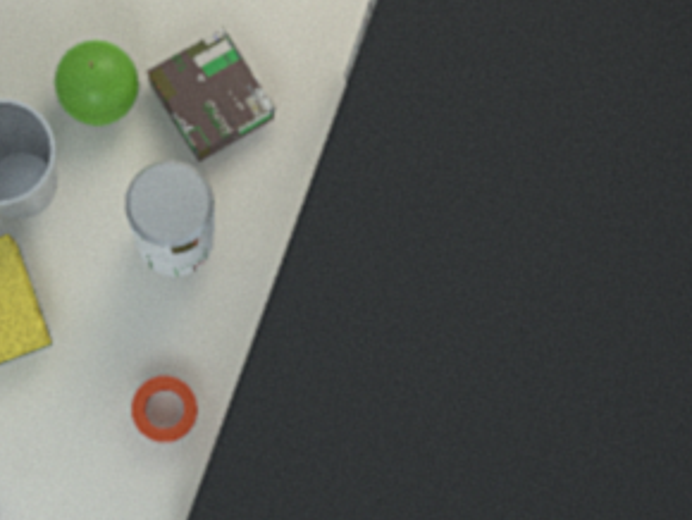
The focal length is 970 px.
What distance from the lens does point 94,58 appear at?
771 mm

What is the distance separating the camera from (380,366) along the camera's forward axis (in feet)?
0.733

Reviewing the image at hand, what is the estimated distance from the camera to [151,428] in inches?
29.99

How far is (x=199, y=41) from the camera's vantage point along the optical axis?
2.702 feet

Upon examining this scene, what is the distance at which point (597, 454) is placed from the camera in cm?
22.6

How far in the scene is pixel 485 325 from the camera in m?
0.229

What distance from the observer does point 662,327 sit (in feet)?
0.769

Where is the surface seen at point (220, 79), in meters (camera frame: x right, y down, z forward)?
(-0.107, -0.153, 0.819)

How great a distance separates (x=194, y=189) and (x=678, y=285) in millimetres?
504

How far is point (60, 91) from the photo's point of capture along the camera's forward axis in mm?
776

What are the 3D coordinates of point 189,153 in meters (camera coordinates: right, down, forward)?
(-0.136, -0.093, 0.833)

